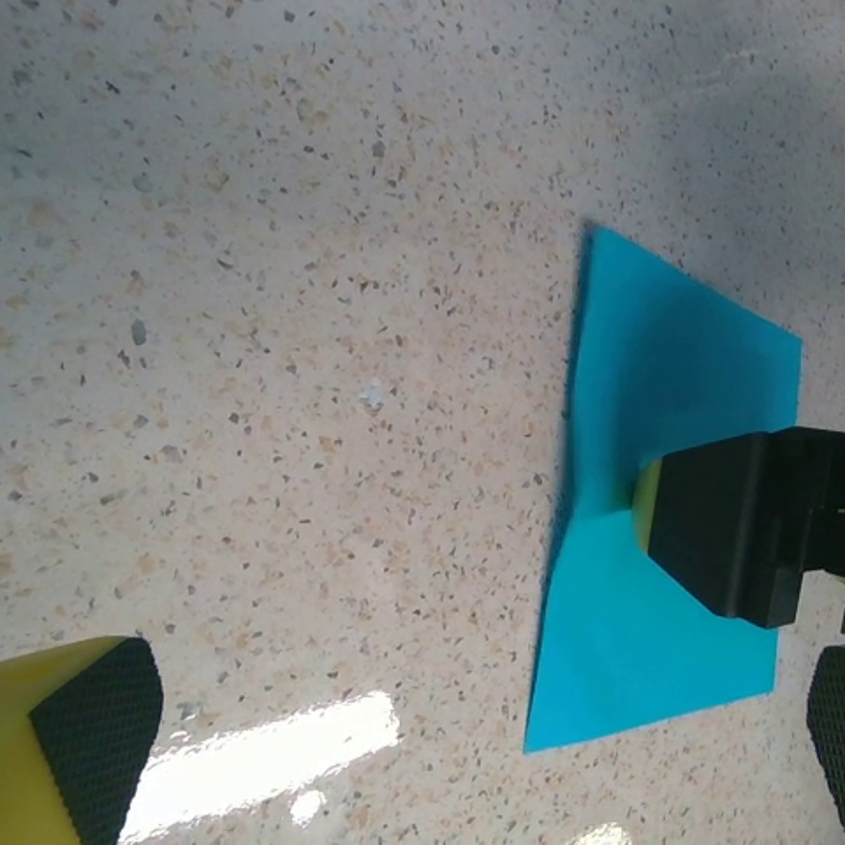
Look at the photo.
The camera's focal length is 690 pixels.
Prompt: How far forward along the approach axis does the teal paper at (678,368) sit relative to the gripper's fingertips? Reply in plain English.
Response: Estimated 0.208 metres.

Prompt: do i go right to grab the teal paper?
Response: Yep.

